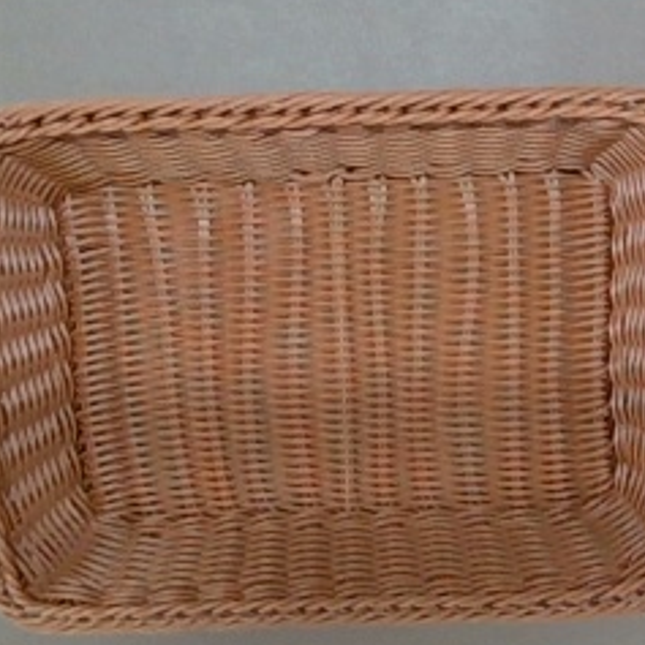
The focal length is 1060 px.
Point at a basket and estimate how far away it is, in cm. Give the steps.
Location: (325, 357)
Endpoints: (321, 97), (336, 622)
Span in the image = sqrt((336 - 321)^2 + (622 - 97)^2) = 525 px
Actual span ≈ 23.8 cm
Distance = focal length * actual span / span in the image = 1060 * 23.8 / 525 = 48.1 cm
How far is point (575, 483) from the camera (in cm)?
54.4
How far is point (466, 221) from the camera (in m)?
0.53
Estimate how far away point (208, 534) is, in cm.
53.2
